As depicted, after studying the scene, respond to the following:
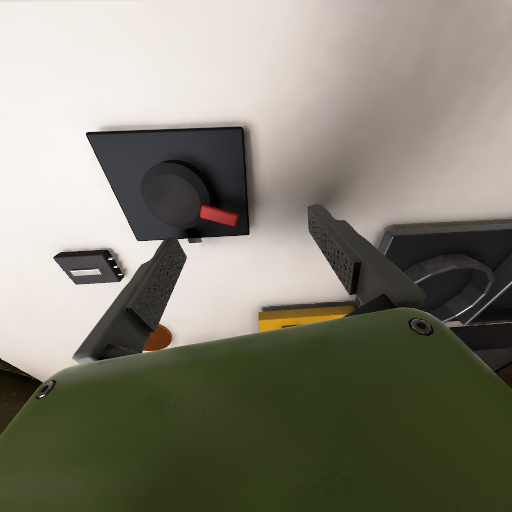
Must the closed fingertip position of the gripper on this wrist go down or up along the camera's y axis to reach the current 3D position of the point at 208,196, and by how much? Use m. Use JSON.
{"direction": "up", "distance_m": 0.024}

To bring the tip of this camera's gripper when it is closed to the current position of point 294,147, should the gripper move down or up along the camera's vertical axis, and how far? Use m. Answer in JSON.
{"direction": "up", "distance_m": 0.063}

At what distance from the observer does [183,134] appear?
0.115 meters

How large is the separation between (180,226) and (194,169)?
42mm

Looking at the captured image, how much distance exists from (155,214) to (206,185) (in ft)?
0.137

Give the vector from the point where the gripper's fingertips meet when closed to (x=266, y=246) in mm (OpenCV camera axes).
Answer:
(21, 8, 38)

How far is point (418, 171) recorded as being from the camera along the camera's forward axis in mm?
149

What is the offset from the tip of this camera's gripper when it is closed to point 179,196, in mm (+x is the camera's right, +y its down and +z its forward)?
(-41, -22, -25)

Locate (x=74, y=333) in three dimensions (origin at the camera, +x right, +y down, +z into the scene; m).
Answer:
(-0.251, 0.107, 0.248)

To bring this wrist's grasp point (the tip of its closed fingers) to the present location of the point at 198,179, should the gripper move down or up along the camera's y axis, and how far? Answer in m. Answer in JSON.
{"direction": "up", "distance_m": 0.033}

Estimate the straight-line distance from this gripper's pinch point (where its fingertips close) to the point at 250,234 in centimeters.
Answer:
3.0

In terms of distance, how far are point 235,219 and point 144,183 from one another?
0.062m

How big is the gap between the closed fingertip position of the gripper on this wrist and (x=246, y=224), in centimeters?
1.4

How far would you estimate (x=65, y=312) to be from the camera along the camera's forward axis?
0.728ft

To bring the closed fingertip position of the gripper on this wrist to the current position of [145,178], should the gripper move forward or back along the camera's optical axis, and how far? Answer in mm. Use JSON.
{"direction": "back", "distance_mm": 30}

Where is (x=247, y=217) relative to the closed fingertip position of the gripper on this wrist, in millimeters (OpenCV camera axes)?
(3, -15, 6)

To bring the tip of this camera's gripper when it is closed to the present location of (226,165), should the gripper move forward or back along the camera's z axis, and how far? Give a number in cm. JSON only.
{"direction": "back", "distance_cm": 1.8}

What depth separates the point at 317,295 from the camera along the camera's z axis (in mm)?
232

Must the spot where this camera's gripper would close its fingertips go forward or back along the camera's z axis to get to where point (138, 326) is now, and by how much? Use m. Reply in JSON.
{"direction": "back", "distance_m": 0.053}

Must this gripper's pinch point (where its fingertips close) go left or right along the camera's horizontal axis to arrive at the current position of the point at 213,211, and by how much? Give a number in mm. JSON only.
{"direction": "left", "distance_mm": 19}
